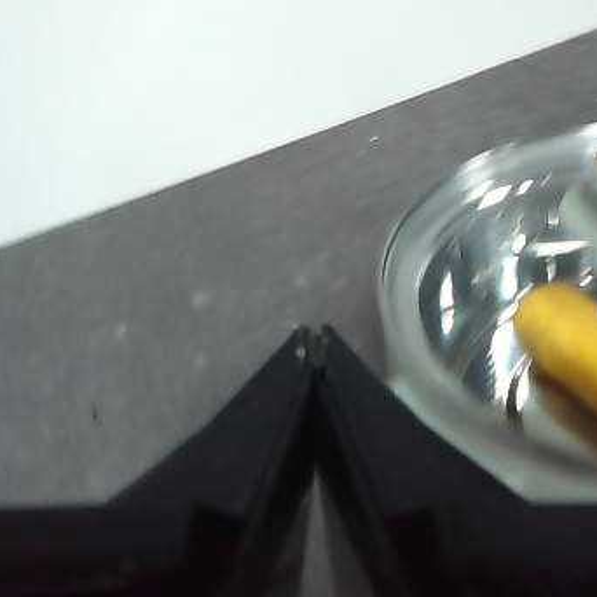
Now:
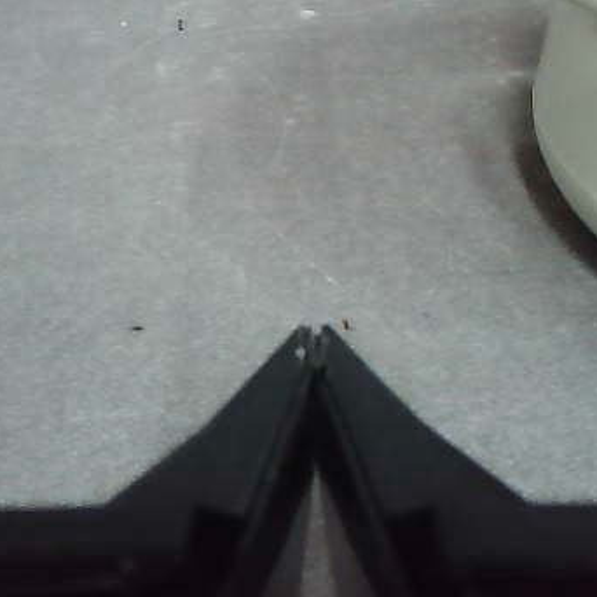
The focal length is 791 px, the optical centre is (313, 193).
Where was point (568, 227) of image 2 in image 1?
hidden
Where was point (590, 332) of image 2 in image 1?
out of view
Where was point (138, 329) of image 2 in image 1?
out of view
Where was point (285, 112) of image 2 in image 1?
hidden
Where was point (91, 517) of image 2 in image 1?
on the gripper
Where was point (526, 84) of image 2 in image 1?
hidden
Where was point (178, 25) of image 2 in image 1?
[90, 429]
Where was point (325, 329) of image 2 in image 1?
on the gripper
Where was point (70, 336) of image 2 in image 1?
out of view
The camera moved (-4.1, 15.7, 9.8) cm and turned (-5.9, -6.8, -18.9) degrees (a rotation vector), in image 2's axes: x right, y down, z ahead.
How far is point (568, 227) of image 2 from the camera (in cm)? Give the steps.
In image 1: hidden, so can't triangulate
Depth ≈ 31.4 cm
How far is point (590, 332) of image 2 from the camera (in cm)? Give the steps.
In image 1: out of view, so can't triangulate
Depth ≈ 27.0 cm
